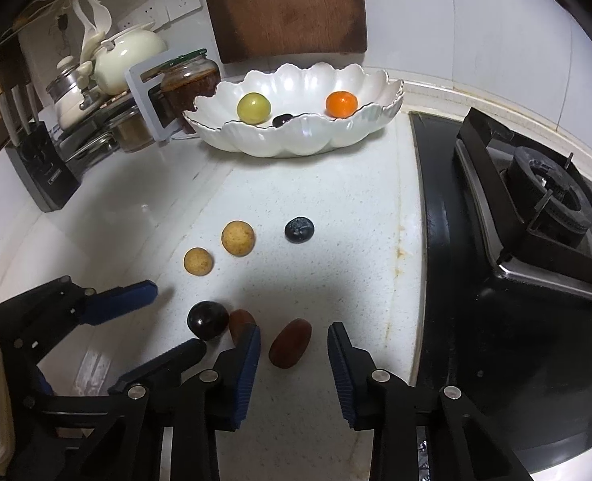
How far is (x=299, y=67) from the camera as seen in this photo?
379 mm

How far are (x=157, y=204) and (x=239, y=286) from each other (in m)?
0.172

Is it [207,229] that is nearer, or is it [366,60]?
[207,229]

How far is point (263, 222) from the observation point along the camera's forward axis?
0.211 metres

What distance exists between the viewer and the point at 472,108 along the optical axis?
202 mm

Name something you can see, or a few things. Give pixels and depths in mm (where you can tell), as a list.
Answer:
- stove (531, 211)
- scalloped white bowl (371, 119): 205 mm
- green fruit (253, 108): 295 mm
- white counter (330, 211): 208 mm
- brown date (290, 343): 129 mm

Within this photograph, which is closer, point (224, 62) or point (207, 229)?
point (207, 229)

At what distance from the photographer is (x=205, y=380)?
0.229 feet

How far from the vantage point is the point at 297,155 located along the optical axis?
25.9 cm

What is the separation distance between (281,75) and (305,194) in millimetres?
284

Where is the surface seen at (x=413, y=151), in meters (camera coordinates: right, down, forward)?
(0.138, -0.108, 0.257)

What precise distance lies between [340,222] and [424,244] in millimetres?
70

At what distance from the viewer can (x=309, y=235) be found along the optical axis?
7.29 inches

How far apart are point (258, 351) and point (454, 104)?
46.5 centimetres

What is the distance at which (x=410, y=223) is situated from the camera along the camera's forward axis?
189 millimetres

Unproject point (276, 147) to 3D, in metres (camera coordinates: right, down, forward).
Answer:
(-0.018, -0.090, 0.226)

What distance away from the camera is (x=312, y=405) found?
116 mm

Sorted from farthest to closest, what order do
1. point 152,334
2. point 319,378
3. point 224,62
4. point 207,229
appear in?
point 224,62 → point 207,229 → point 152,334 → point 319,378
